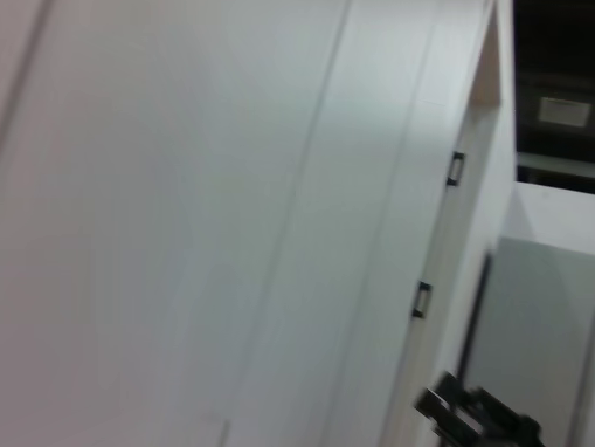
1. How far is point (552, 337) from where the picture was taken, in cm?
317.4 cm
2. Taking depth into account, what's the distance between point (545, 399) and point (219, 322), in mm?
2832 mm
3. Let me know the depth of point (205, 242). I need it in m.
0.577 m
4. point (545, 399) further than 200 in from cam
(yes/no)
no
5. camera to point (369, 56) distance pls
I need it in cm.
88.6 cm
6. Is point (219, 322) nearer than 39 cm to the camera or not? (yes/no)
no
